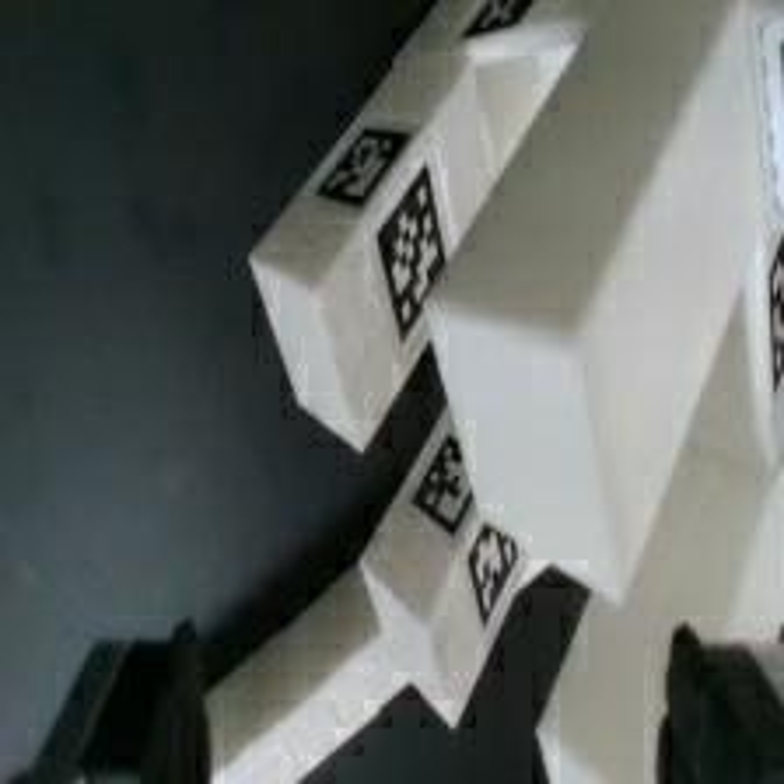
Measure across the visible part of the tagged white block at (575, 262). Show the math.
Actual size ≈ 5.2 cm
Edge pixels: (477, 225), (726, 319)
Size in pixels = sqrt((726 - 477)^2 + (319 - 225)^2) = 266 px
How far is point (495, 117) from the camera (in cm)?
17.4
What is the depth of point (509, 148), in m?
0.18
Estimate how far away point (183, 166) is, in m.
0.18
